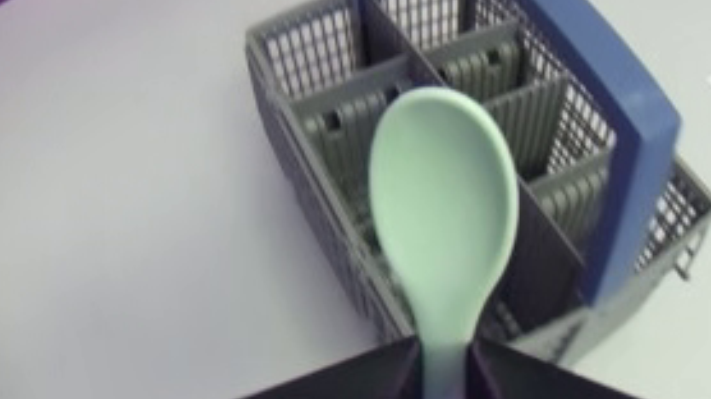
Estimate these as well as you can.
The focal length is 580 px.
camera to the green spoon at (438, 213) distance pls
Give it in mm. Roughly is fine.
104
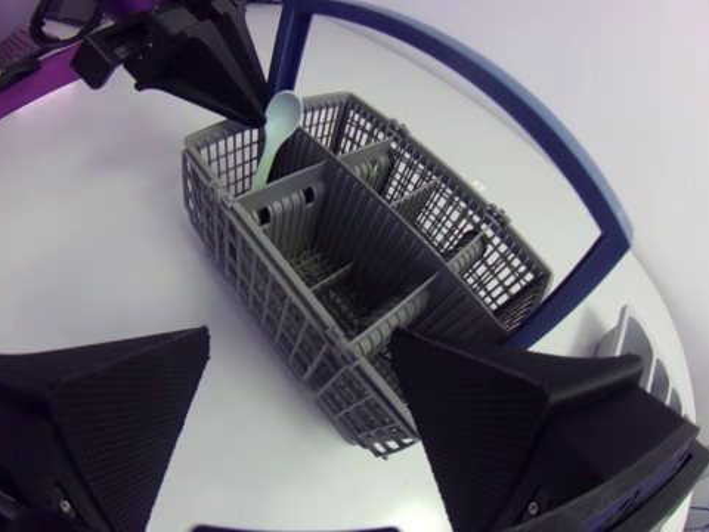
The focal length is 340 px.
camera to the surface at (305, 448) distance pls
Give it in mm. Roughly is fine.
215
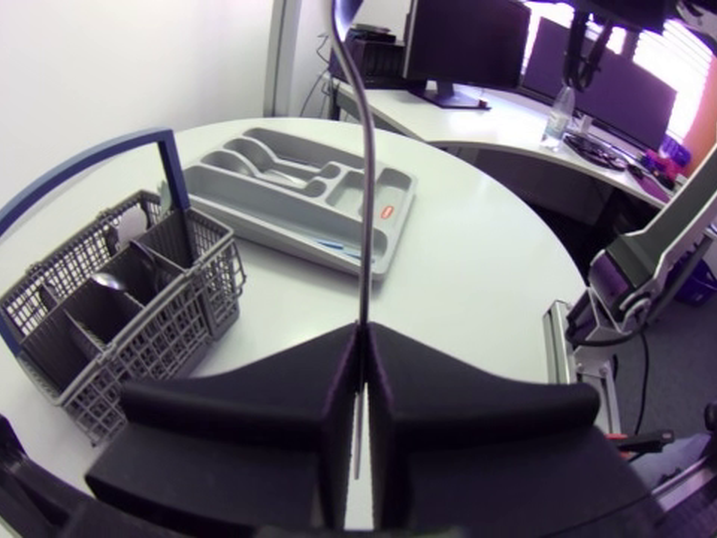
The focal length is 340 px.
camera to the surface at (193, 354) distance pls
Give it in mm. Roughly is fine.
300
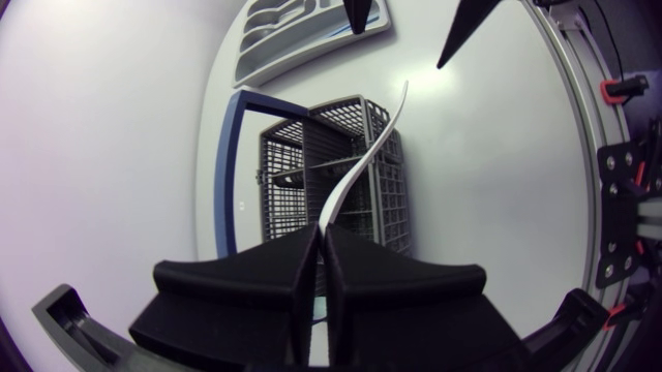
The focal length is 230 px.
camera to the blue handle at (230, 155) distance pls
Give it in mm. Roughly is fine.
160
